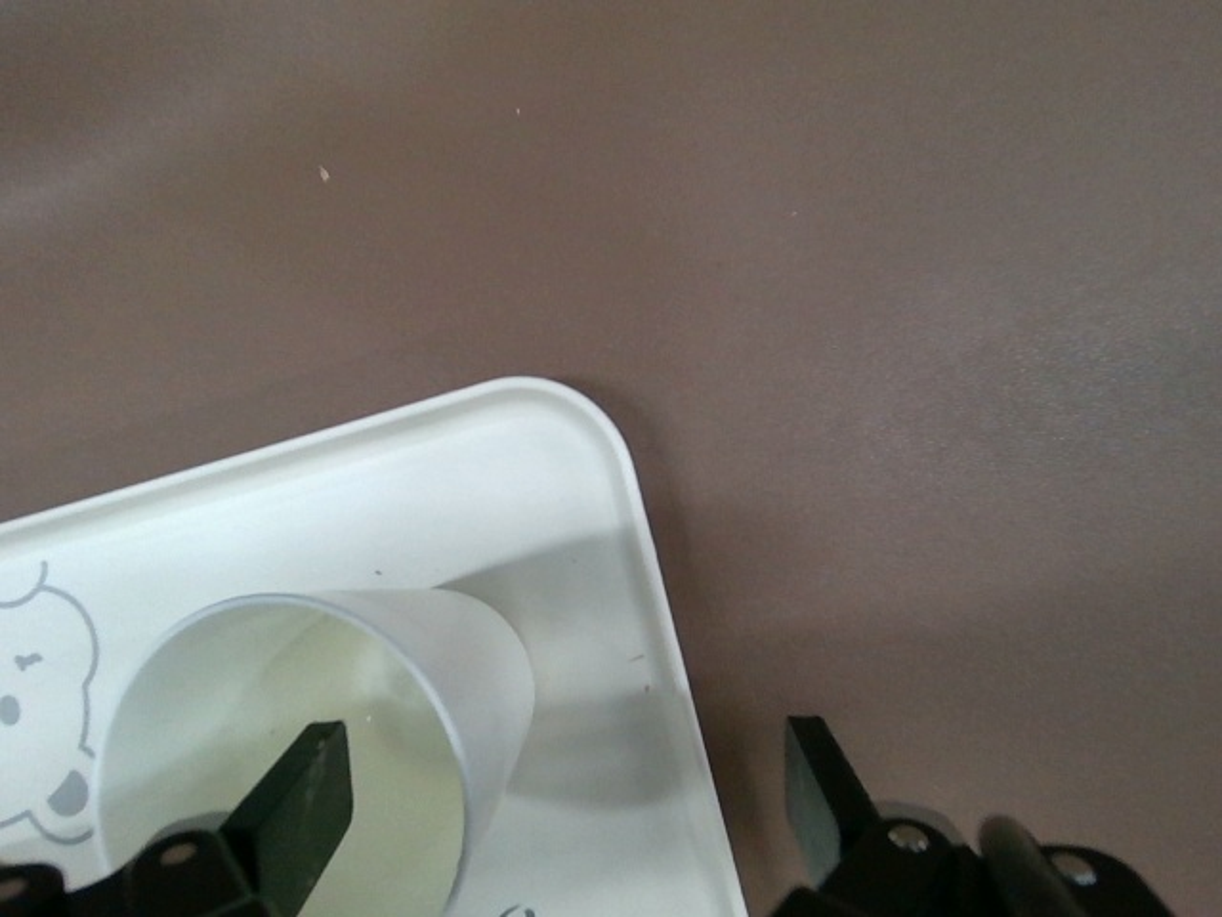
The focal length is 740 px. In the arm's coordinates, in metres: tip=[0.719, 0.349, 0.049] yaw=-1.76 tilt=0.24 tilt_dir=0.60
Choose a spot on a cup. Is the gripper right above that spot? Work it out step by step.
Cup: pixel (422, 669)
Where the gripper would land: (604, 681)
Offset right in the picture ≈ -0.021 m
Offset up in the picture ≈ 0.019 m
Picture right, in the arm's axes = (cos(yaw), sin(yaw)) = (cos(-1.76), sin(-1.76)) = (-0.188, -0.982)
Picture up, in the arm's axes = (-sin(yaw), cos(yaw)) = (0.982, -0.188)
Move = offset right × picture right + offset up × picture up = -0.021 × (-0.188, -0.982) + 0.019 × (0.982, -0.188) = (0.023, 0.017) m
Target = tip + move = (0.719, 0.349) + (0.023, 0.017) = (0.742, 0.366) m
Distance to move = √(0.023² + 0.017²) = 0.029 m
Lined up (within 0.02 m)? 0.029 ≥ 0.02, so no
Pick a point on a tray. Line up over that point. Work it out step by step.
Tray: pixel (493, 491)
Where the gripper would land: (604, 681)
Offset right in the picture ≈ -0.032 m
Offset up in the picture ≈ 0.054 m
Picture right, in the arm's axes = (cos(yaw), sin(yaw)) = (cos(-1.76), sin(-1.76)) = (-0.188, -0.982)
Picture up, in the arm's axes = (-sin(yaw), cos(yaw)) = (0.982, -0.188)
Move = offset right × picture right + offset up × picture up = -0.032 × (-0.188, -0.982) + 0.054 × (0.982, -0.188) = (0.059, 0.021) m
Target = tip + move = (0.719, 0.349) + (0.059, 0.021) = (0.778, 0.370) m
Distance to move = √(0.059² + 0.021²) = 0.063 m
Lined up already (within 0.02 m)? 0.063 ≥ 0.02, so no
